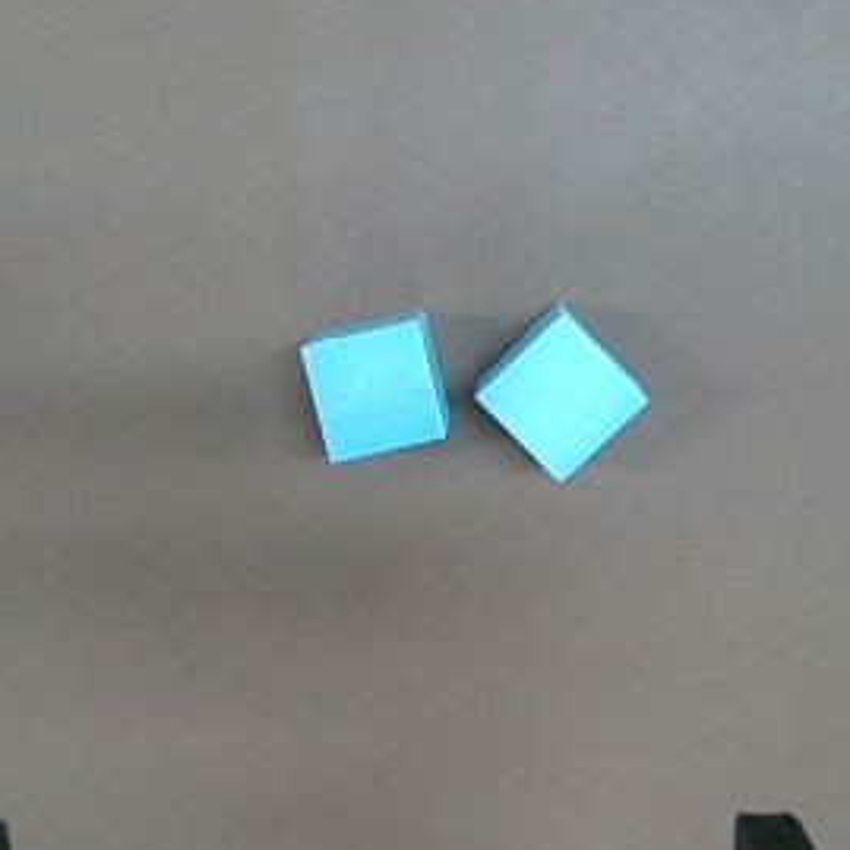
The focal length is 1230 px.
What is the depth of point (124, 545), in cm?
68.1
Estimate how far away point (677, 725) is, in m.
0.680
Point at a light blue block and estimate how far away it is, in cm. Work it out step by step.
Position in the image: (557, 390)
Edges: (514, 349), (606, 440)
Size in pixels = sqrt((606 - 514)^2 + (440 - 349)^2) = 129 px
Real size ≈ 6.4 cm
Distance = focal length * real size / size in pixels = 1230 * 6.4 / 129 = 61.0 cm
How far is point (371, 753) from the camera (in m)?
0.693
